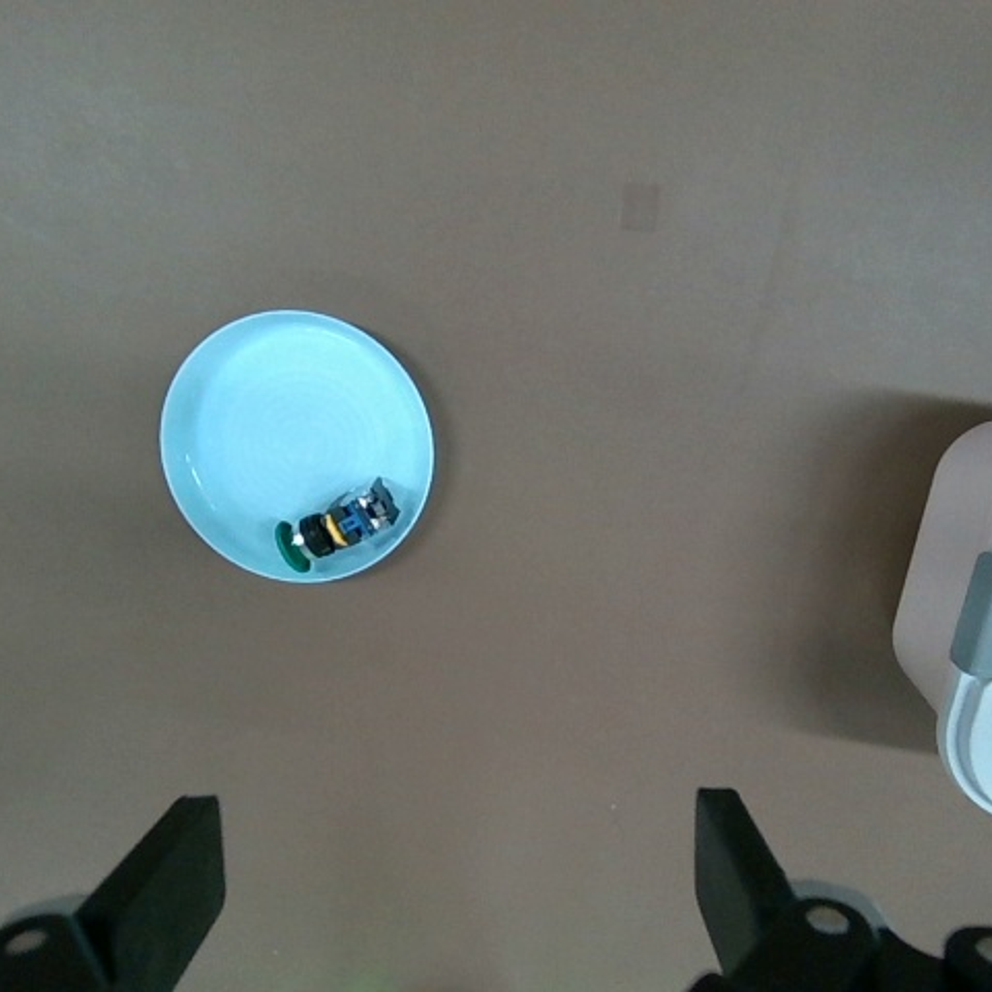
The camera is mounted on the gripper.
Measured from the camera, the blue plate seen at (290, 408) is 21.4 inches away.
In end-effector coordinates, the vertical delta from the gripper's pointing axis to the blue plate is 3.7 inches up.
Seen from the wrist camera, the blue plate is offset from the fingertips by 5.6 inches to the left.
